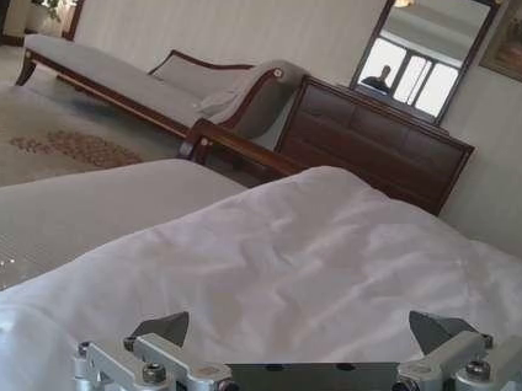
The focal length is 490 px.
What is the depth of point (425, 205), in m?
3.000
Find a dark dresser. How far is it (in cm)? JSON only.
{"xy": [408, 157], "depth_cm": 297.1}
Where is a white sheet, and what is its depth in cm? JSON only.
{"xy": [309, 266], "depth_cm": 73.8}
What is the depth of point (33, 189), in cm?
103.1
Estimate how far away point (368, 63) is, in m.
3.341
